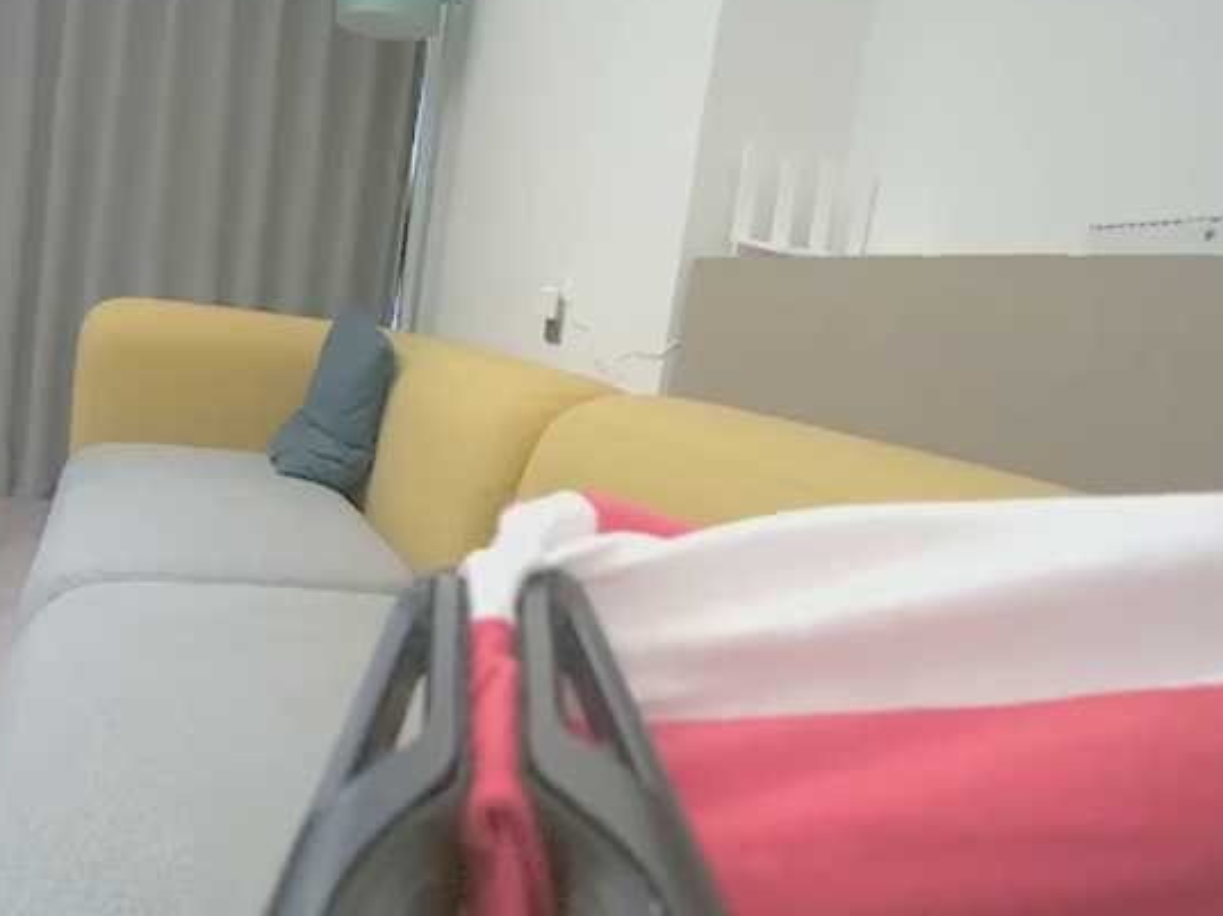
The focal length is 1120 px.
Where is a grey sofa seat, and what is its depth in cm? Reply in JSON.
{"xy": [156, 536], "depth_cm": 167.5}
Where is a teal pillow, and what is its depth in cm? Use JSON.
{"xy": [329, 434], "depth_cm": 232.1}
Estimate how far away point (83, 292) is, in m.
3.35
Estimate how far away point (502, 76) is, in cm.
278.8
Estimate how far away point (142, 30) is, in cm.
326.9
